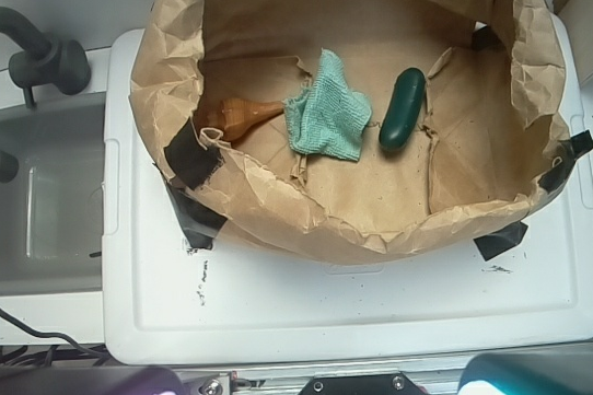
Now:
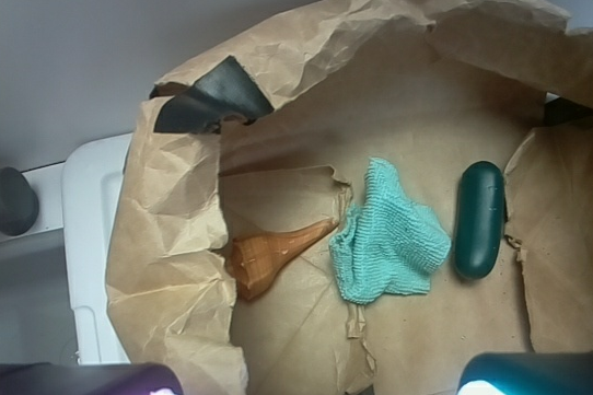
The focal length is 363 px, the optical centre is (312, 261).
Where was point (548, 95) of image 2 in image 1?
[476, 25]
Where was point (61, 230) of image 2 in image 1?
[104, 92]
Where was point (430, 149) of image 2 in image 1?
[378, 58]
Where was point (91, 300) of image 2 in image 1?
[118, 135]
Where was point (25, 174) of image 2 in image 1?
[86, 52]
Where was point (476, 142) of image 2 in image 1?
[416, 58]
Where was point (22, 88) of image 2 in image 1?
out of view
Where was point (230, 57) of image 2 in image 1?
out of view
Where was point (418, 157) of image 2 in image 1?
[368, 63]
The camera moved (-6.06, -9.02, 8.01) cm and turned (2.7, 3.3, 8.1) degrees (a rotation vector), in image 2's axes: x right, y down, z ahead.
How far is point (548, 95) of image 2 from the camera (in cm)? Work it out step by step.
Same point in image 1: (476, 25)
Lens distortion: too large to triangulate
Depth by eye ≈ 22.3 cm
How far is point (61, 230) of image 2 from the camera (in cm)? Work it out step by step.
Same point in image 1: (104, 92)
Lens distortion: too large to triangulate
Depth by eye ≈ 23.4 cm
